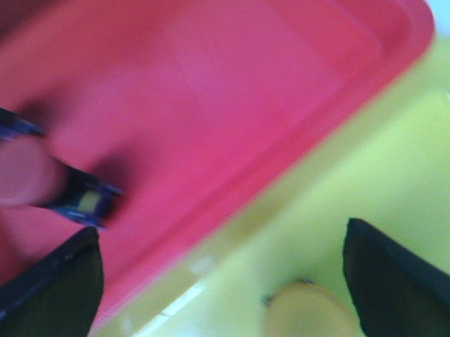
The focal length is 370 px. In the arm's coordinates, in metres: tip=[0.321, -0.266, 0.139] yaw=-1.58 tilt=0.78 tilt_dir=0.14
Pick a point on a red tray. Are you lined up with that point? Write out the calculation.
Red tray: at (207, 90)
Where the gripper would land, going straight down: (259, 282)
Gap right in the picture ≈ -0.029 m
Gap up in the picture ≈ 0.132 m
Picture right, in the arm's axes = (cos(yaw), sin(yaw)) = (cos(-1.58), sin(-1.58)) = (-0.009, -1.000)
Picture up, in the arm's axes = (-sin(yaw), cos(yaw)) = (1.000, -0.009)
Move = gap right * picture right + gap up * picture up = -0.029 * (-0.009, -1.000) + 0.132 * (1.000, -0.009) = (0.132, 0.028) m
Target = tip + move = (0.321, -0.266) + (0.132, 0.028) = (0.453, -0.238) m
Length of the move = sqrt(0.132^2 + 0.028^2) = 0.135 m
Lined up (within 0.02 m)? 0.135 >= 0.02, so no
